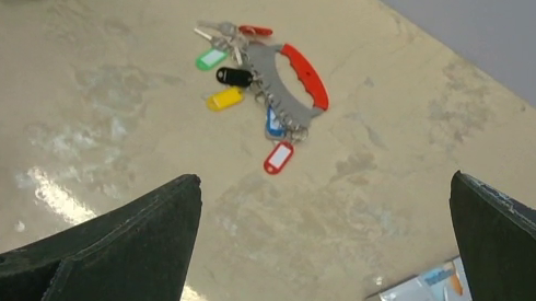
Identify whether the red-tagged key at column 283, row 150 is left or right of the gripper in the image.
[1] left
[2] right
Answer: 1
Along the approach vector, what's the offset from the TCP to the yellow tag?
[1] 20.8cm
[2] 29.6cm
[3] 42.1cm
Answer: 2
What's the forward offset of the red-tagged key at column 283, row 150 from the fingertips along the tool axis?
[1] 23.8cm
[2] 11.3cm
Answer: 1
